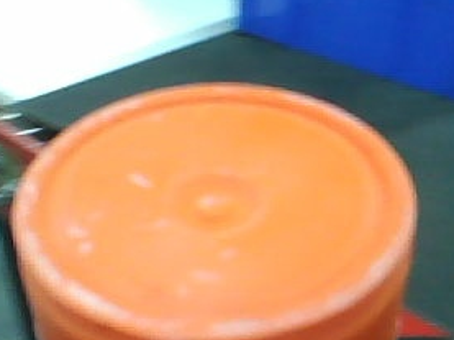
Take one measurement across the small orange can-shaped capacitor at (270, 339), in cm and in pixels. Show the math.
Actual size ≈ 4.1 cm
Edge pixels: (36, 339), (397, 339)
Size in pixels = 397 − 36 = 361 px
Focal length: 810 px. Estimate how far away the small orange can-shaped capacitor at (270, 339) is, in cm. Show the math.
Distance = focal length × actual size / size in pixels = 810 × 4.1 / 361 = 9.2 cm
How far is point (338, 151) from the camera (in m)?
0.102
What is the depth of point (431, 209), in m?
0.646
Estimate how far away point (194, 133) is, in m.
0.106
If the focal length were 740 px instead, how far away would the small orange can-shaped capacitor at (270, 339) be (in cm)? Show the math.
Distance = focal length × actual size / size in pixels = 740 × 4.1 / 361 = 8.4 cm
